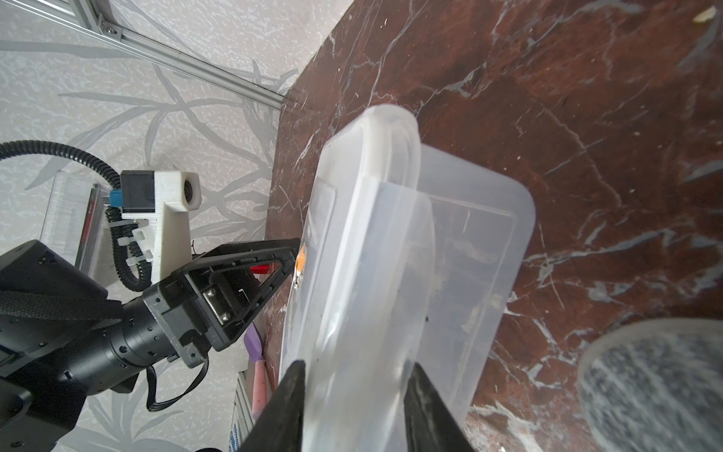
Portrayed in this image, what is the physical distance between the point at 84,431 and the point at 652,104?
94.9 centimetres

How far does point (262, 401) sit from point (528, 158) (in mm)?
523

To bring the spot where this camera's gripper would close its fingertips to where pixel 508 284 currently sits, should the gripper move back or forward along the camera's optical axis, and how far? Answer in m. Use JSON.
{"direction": "forward", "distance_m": 0.058}

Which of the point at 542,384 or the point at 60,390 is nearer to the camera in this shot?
the point at 542,384

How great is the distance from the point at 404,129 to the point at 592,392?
0.13 m

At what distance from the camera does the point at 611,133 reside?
0.12 metres

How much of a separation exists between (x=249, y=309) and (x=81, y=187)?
0.55 metres

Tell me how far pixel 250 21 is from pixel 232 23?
1.54 inches

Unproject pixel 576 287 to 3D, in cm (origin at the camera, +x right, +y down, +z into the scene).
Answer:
(11.4, 2.8, 12.9)

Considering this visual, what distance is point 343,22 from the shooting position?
409 millimetres

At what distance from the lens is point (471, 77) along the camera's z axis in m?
0.20

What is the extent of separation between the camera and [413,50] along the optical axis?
25.7 centimetres

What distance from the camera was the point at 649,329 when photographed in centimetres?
10.1

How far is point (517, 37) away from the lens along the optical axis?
6.69 inches

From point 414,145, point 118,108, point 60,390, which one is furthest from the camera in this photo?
point 118,108

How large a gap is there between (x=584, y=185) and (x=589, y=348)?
7.5 cm

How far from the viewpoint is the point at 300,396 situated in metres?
0.08

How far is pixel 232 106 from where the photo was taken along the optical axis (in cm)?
69.3

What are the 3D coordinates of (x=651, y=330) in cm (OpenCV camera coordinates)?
(11.8, 3.8, 10.0)

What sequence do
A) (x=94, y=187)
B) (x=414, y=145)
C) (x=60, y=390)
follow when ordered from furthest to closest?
(x=94, y=187) > (x=60, y=390) > (x=414, y=145)

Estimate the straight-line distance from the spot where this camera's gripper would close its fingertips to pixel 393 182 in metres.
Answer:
0.07

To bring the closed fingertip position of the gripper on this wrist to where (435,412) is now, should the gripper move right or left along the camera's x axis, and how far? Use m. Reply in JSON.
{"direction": "right", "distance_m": 0.022}

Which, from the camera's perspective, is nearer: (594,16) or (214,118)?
(594,16)

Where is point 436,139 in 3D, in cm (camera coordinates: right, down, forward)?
(7.1, -7.0, 21.7)

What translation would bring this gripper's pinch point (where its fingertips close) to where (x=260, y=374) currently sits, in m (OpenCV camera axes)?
(-0.181, 0.219, 0.403)

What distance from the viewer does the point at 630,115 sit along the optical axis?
0.395ft

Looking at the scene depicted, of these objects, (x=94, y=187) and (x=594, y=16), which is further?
(x=94, y=187)
